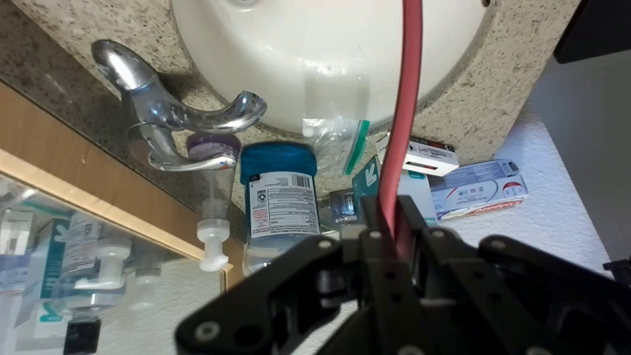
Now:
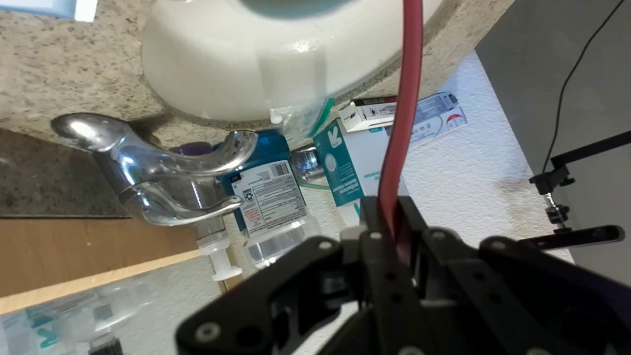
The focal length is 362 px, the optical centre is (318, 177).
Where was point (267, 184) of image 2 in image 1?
[283, 189]
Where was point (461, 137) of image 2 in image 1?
[523, 214]
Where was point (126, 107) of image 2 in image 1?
[156, 50]
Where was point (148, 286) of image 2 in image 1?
[152, 286]
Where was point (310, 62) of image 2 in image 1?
[354, 90]
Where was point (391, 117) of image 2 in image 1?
[431, 159]
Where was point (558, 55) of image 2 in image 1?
out of view
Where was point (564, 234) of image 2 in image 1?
out of view
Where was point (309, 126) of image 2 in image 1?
[344, 155]
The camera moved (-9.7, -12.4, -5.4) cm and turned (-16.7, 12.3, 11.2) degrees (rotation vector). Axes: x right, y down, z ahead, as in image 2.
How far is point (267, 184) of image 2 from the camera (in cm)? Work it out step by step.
In image 1: (283, 189)
Lens distortion: small
Without the rotation = (283, 189) rotated by (16.7, -12.3, -11.2) degrees = (192, 95)
Shift in y = 95 - 184 = -89 px
Pixels from centre = 95 - 177 = -82 px
Depth = (focal length * move down - pixels from centre * move ahead) / shift = (362 * (-12.4) - (-82) * (-5.4)) / (-89) = (-4488.8 - 442.8) / (-89) = -4931.6 / (-89) = 55.4 cm
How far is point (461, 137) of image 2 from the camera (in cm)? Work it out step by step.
In image 1: (523, 214)
Lens distortion: small
Without the rotation = (523, 214) rotated by (16.7, -12.3, -11.2) degrees = (427, 78)
Shift in y = 78 - 137 = -59 px
Pixels from centre = 78 - 177 = -99 px
Depth = (focal length * move down - pixels from centre * move ahead) / shift = (362 * (-12.4) - (-99) * (-5.4)) / (-59) = (-4488.8 - 534.6) / (-59) = -5023.4 / (-59) = 85.1 cm
